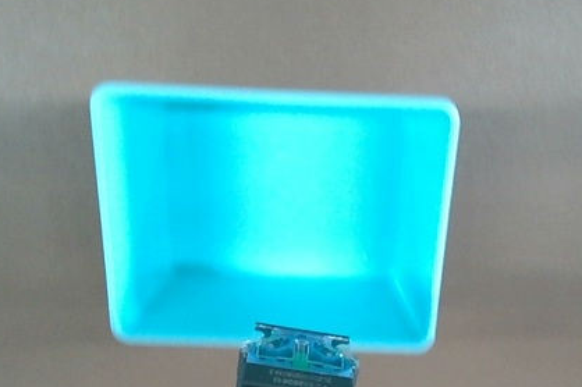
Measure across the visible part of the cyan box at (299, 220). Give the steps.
Actual size ≈ 14.1 cm
Opposite edges: (101, 211), (446, 228)
Size in the image = sqrt((446 - 101)^2 + (228 - 211)^2) = 345 px
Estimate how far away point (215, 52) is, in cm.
26.5
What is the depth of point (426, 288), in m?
0.243
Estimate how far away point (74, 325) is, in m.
0.312
